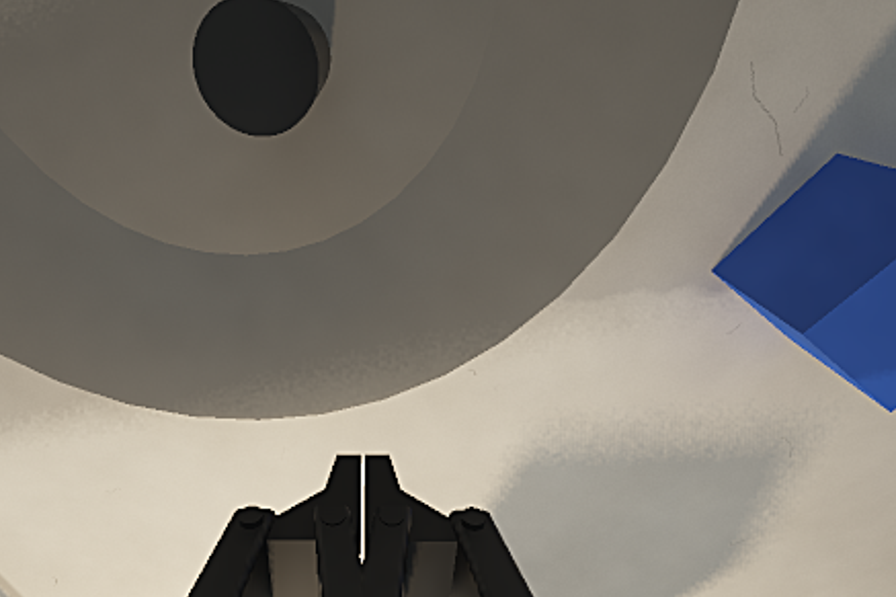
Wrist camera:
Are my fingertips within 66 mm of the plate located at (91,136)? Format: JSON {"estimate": false}
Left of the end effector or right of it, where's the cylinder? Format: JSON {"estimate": "left"}
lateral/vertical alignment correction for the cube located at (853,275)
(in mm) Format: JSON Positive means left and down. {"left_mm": -124, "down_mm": -36}
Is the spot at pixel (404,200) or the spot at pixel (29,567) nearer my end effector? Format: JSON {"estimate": "spot at pixel (404,200)"}
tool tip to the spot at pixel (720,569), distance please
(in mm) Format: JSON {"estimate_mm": 224}
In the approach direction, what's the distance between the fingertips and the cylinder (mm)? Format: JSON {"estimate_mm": 20}
